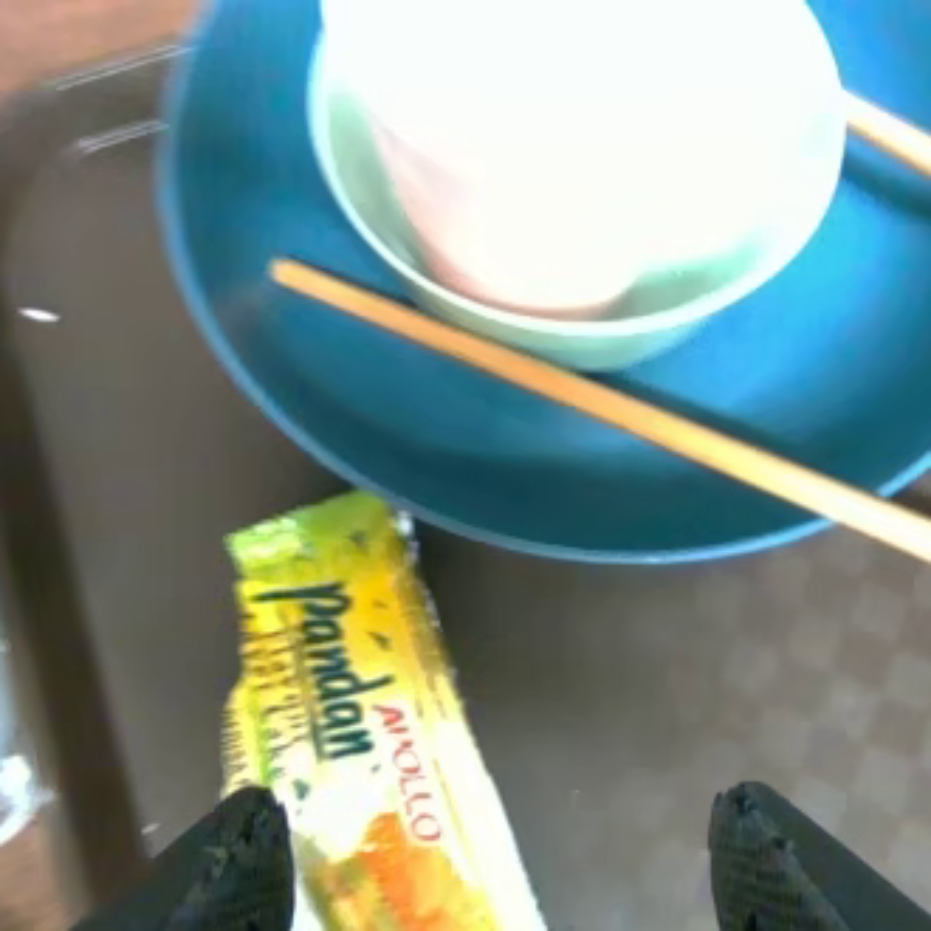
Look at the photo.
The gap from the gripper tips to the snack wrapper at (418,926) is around 11 centimeters.
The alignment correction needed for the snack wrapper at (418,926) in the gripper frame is 1 centimeter to the left and 9 centimeters down.
